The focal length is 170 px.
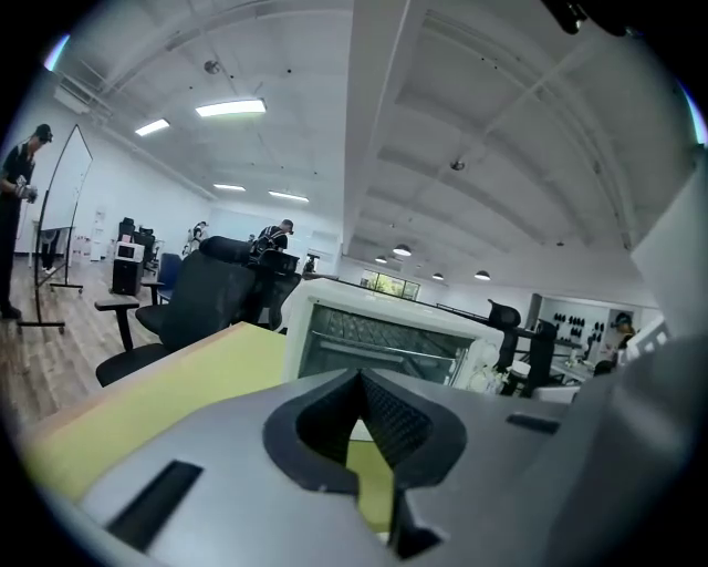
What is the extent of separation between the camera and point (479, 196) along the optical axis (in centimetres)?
272.6

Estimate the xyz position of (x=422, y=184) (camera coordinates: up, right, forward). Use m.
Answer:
(2.111, 1.387, 3.030)

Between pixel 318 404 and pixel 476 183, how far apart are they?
3851 mm

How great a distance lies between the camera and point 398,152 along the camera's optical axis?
2.43 metres

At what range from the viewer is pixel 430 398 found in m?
0.06

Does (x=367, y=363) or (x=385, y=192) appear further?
(x=385, y=192)

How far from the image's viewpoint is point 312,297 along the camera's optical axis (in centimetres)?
23.9

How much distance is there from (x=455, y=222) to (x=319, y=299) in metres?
4.73

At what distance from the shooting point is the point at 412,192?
3.34 metres

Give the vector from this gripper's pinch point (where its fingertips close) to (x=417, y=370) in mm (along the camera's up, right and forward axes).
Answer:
(-118, 118, 196)

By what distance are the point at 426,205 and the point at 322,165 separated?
257.0cm

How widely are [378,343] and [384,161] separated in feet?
11.56

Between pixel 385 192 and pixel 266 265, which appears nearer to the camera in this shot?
pixel 266 265

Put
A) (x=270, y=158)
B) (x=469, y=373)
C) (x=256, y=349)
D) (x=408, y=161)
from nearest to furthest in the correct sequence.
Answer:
1. (x=469, y=373)
2. (x=256, y=349)
3. (x=408, y=161)
4. (x=270, y=158)

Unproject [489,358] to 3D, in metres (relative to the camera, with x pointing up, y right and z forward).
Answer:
(-0.149, 0.276, 0.273)

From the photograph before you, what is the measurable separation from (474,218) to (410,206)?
159.8cm

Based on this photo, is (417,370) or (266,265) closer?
(417,370)

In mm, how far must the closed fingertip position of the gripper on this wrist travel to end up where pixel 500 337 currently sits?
351

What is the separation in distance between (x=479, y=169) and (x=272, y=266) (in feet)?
11.25

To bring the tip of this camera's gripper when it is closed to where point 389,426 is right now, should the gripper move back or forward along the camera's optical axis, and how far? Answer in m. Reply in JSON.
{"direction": "back", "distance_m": 0.037}

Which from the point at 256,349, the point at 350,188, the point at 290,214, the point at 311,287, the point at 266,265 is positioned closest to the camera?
the point at 311,287

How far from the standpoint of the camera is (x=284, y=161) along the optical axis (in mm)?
3139

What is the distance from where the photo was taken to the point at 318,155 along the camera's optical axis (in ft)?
9.47

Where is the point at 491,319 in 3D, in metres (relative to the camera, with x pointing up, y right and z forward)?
(-0.220, 0.891, 0.905)

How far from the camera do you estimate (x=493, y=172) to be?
201.2 centimetres

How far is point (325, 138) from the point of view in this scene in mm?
2438

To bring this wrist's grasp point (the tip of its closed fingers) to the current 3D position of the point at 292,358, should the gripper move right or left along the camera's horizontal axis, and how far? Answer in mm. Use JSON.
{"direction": "left", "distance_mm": 106}
